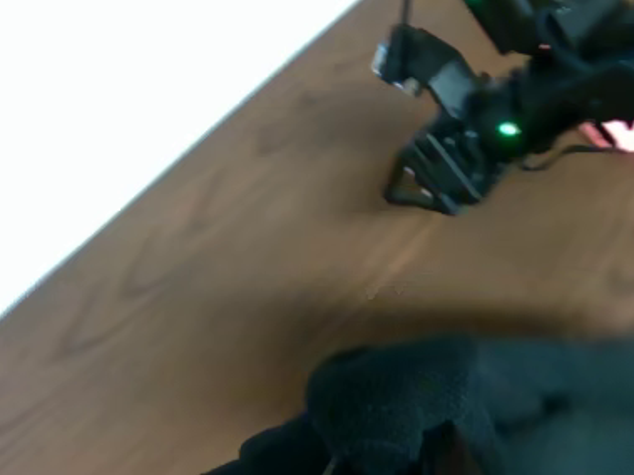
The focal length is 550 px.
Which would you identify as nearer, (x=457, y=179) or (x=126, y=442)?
(x=457, y=179)

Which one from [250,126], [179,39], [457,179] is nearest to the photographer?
[457,179]

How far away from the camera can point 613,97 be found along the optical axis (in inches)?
10.55

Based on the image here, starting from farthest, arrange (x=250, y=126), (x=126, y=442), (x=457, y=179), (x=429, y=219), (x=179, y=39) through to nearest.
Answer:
(x=250, y=126) > (x=179, y=39) > (x=429, y=219) > (x=126, y=442) > (x=457, y=179)

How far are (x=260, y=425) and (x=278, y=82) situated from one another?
48.2 centimetres

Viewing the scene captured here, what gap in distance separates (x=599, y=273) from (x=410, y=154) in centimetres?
29.6

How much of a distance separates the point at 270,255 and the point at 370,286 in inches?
5.03

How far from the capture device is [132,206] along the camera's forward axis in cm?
73.3

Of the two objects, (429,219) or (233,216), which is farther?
(233,216)

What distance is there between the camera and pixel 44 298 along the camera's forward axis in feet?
2.25

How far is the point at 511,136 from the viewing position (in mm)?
354

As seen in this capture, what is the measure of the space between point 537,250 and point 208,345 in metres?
0.38

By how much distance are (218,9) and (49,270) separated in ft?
1.24

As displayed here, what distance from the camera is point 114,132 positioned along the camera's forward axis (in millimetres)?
675

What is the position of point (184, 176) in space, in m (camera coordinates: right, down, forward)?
(-0.170, -0.080, 0.743)

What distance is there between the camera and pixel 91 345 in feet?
2.09

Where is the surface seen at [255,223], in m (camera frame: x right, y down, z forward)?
(-0.072, -0.017, 0.679)

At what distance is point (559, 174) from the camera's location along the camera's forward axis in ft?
2.03

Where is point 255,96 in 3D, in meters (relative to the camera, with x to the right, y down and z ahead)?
(-0.085, -0.201, 0.796)

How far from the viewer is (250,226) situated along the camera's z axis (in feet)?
2.22

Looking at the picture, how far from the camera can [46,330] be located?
66.2 cm

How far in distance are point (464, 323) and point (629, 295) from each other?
175 millimetres

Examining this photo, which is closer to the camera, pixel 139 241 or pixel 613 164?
pixel 613 164
